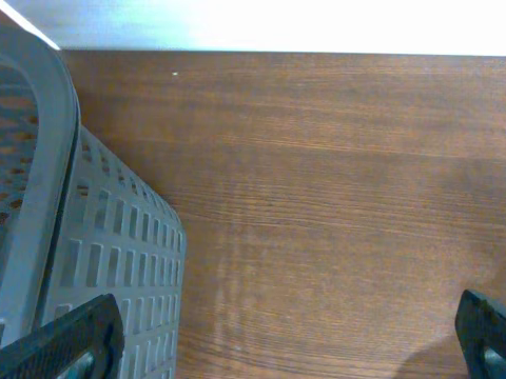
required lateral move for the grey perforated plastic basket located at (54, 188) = left
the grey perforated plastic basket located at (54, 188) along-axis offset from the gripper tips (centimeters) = 7.9
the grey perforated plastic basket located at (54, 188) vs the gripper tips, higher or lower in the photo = higher
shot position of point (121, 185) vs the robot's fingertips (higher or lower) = higher
